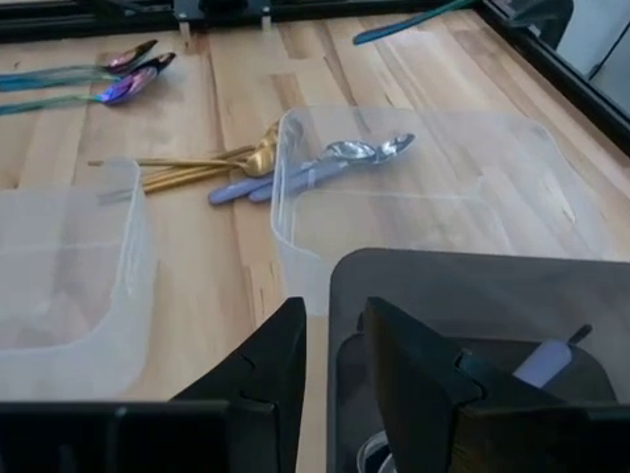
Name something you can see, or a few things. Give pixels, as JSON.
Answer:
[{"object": "clear tray", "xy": [436, 186]}]

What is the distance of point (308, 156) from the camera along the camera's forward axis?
402 millimetres

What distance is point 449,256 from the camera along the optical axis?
0.794 feet

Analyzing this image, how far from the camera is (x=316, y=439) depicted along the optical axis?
0.246m

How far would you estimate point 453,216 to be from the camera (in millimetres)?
367

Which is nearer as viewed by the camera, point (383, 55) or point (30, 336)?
point (30, 336)

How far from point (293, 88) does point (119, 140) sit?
19.9cm

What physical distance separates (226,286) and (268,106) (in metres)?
0.234

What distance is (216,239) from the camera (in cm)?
34.0

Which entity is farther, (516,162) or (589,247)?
(516,162)

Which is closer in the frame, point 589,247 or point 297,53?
point 589,247

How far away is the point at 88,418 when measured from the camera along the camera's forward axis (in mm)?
34

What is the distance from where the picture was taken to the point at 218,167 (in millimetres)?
392

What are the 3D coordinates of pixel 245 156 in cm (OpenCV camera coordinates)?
(-6.6, -7.5, 39.9)

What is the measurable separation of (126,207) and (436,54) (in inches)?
16.82

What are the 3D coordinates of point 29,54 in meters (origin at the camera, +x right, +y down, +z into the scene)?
(-0.356, -0.227, 0.516)

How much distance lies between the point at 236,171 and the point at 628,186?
368mm

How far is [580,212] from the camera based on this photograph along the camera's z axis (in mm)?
379
